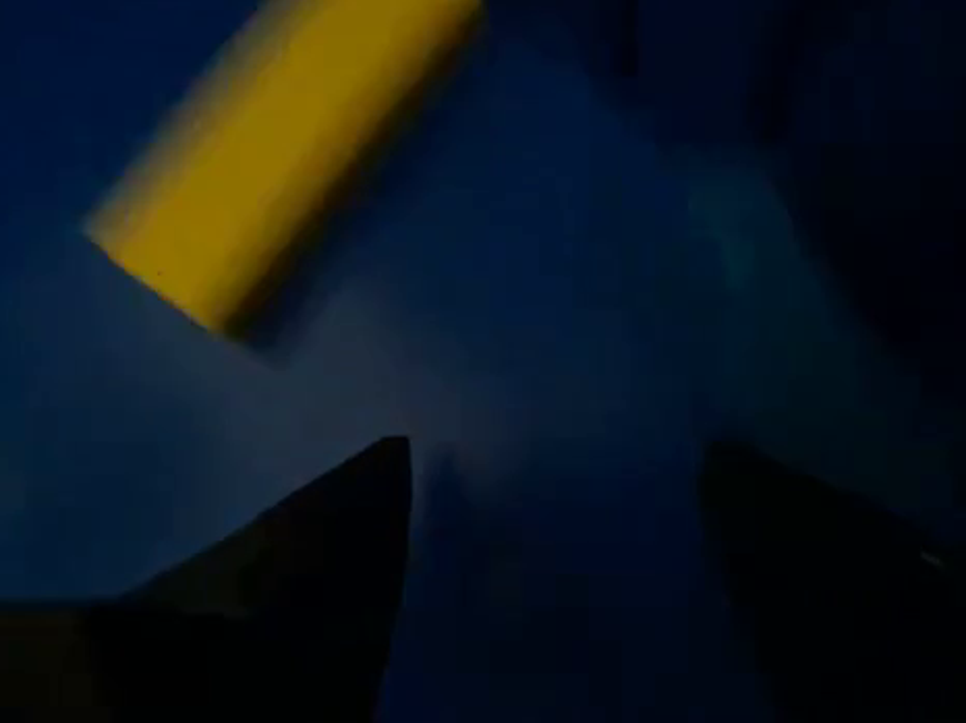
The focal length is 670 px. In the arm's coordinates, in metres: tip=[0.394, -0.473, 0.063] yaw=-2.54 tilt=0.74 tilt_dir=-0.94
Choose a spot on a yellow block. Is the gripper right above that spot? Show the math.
Yellow block: pixel (210, 208)
Spot straight below the gripper: (556, 477)
Offset right in the image ≈ -0.066 m
Offset up in the image ≈ 0.051 m
Image right, in the arm's axes = (cos(yaw), sin(yaw)) = (cos(-2.54), sin(-2.54)) = (-0.824, -0.566)
Image up, in the arm's axes = (-sin(yaw), cos(yaw)) = (0.566, -0.824)
Move = offset right × image right + offset up × image up = -0.066 × (-0.824, -0.566) + 0.051 × (0.566, -0.824) = (0.083, -0.005) m
New position = tip + move = (0.394, -0.473) + (0.083, -0.005) = (0.477, -0.478) m
Length of the move = √(0.083² + (-0.005)²) = 0.083 m
Lined up (within 0.02 m)? 0.083 ≥ 0.02, so no
